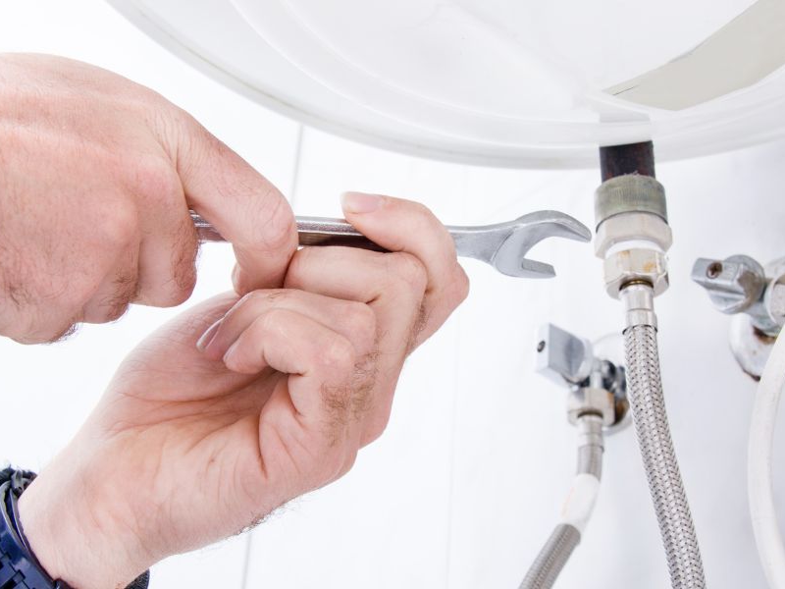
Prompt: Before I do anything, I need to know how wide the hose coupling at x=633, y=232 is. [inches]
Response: Roughly 1.1 in

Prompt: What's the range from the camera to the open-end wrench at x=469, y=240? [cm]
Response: Roughly 37.2 cm

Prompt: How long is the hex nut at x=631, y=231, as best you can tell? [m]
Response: Roughly 0.028 m

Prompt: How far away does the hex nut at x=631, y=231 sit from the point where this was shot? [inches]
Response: Roughly 15.0 in

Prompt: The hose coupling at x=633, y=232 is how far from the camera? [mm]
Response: Roughly 381 mm

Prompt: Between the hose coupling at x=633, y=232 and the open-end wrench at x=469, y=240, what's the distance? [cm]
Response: Roughly 6.0 cm

